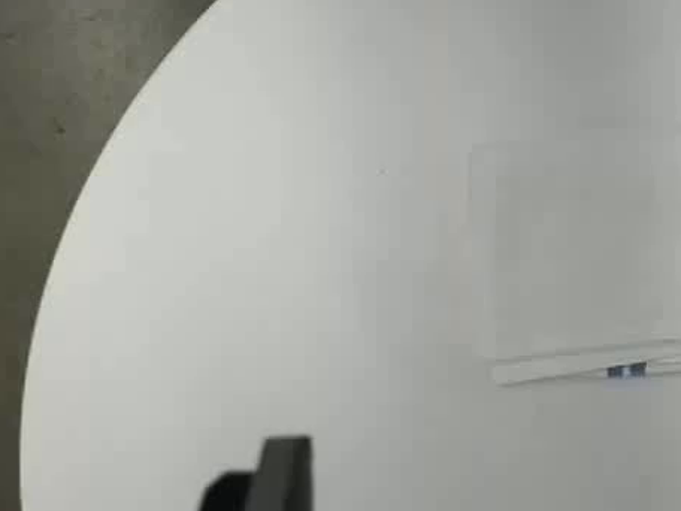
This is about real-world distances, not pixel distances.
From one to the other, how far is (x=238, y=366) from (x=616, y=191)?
10.74 inches

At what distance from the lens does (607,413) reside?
721 millimetres

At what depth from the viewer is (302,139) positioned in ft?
2.338

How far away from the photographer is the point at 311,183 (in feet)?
2.350

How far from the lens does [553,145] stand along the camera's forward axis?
69.3 centimetres

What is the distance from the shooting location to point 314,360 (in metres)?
0.734

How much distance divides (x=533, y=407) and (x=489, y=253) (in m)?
0.111

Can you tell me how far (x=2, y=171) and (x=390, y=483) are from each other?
3.162ft

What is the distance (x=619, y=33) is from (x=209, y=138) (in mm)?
266

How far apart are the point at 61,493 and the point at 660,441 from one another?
1.358 feet

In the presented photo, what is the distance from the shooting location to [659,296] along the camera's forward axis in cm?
69.1

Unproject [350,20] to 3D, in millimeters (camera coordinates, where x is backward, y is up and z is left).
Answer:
(-699, 145, -7)

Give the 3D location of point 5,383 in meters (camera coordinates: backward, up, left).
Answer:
(-1.574, -0.183, 0.474)

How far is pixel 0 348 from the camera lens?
1.566m

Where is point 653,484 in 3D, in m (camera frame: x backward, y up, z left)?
(-0.726, -0.156, -0.213)

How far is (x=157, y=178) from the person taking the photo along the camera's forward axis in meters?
0.724

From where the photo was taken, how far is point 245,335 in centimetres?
73.5

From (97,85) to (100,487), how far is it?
2.784ft
